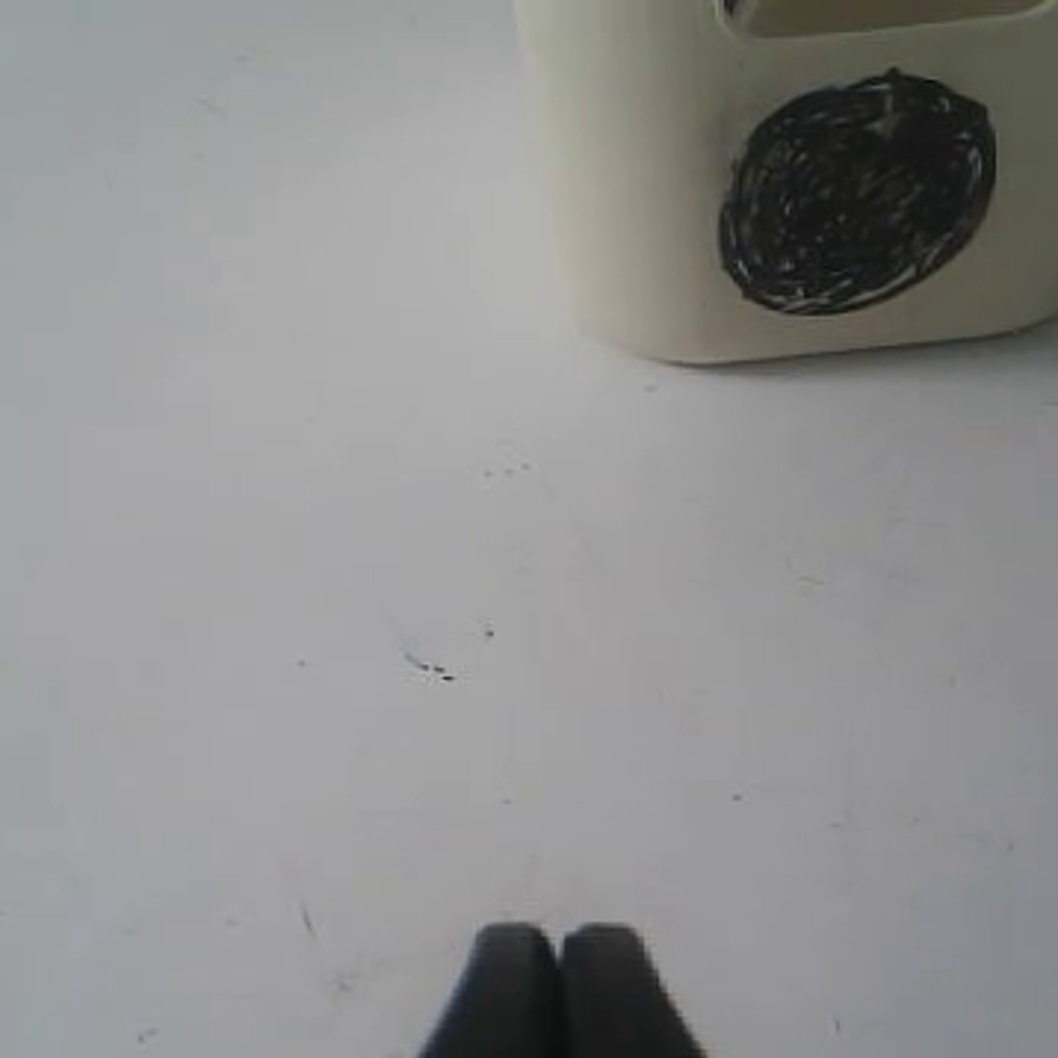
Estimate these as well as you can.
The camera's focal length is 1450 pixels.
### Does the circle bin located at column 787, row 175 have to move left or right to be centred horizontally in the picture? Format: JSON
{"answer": "left"}

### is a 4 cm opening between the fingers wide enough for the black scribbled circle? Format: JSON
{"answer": false}

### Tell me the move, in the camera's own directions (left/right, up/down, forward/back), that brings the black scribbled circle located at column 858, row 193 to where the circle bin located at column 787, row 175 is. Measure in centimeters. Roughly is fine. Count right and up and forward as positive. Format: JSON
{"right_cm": -2, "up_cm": 0, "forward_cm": 0}

